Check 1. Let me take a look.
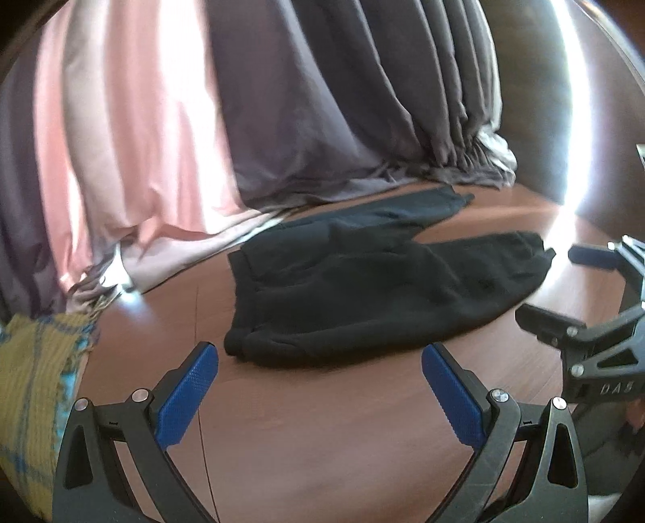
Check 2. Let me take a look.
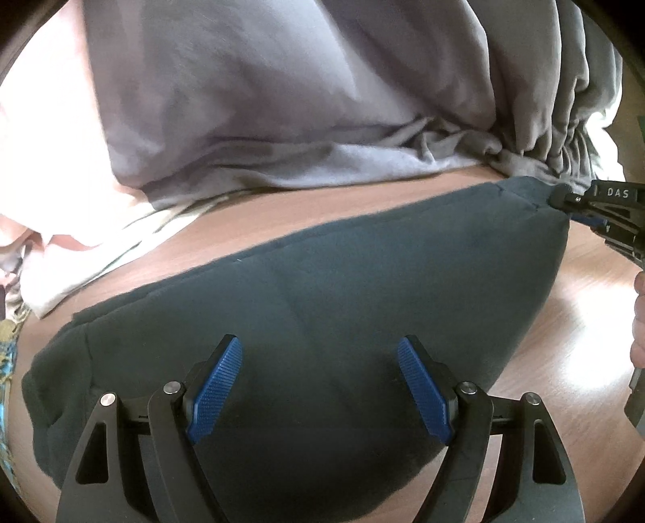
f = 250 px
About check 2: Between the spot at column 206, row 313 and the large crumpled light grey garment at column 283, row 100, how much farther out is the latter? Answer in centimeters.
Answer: 4 cm
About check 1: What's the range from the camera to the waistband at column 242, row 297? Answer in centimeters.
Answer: 33 cm
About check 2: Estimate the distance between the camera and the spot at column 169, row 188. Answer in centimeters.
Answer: 26 cm
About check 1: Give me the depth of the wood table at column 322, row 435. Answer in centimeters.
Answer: 20 cm
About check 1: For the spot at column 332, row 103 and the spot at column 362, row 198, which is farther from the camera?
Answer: the spot at column 362, row 198
